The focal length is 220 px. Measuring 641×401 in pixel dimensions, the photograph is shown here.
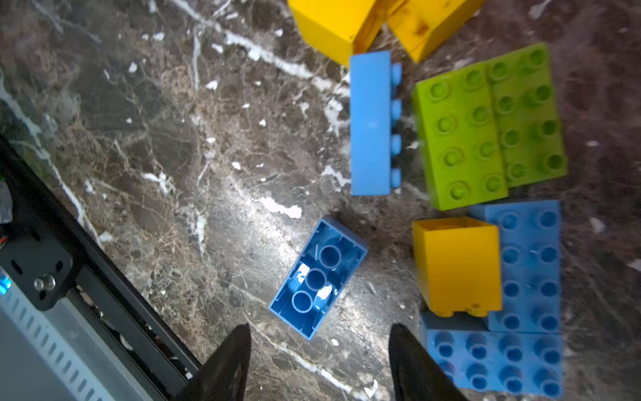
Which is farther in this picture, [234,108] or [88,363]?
[88,363]

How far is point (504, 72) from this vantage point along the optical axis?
0.113 meters

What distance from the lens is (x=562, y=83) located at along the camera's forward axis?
4.70 inches

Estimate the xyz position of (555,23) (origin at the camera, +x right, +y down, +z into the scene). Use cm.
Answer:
(12.4, -9.0, 11.7)

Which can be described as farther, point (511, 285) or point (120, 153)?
point (120, 153)

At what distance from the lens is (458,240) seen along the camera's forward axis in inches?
4.23

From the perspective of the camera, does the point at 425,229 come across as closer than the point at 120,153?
Yes

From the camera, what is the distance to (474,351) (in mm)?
121

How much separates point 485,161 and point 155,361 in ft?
0.918

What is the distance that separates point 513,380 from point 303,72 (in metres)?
0.202

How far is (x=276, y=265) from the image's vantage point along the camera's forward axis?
0.532 feet

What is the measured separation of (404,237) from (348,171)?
0.053 m

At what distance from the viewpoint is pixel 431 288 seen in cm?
11.2

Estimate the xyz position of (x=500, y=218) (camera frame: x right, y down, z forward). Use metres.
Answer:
(0.089, 0.005, 0.110)

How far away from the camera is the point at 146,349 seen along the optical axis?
19.4 cm

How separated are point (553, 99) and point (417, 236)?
0.092 meters

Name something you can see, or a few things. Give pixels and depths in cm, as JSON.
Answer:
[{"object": "marble table", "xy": [174, 139], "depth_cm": 16.9}, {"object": "upturned blue brick", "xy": [317, 278], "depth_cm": 13.4}]

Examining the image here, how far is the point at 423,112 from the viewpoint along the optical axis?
11.6 centimetres
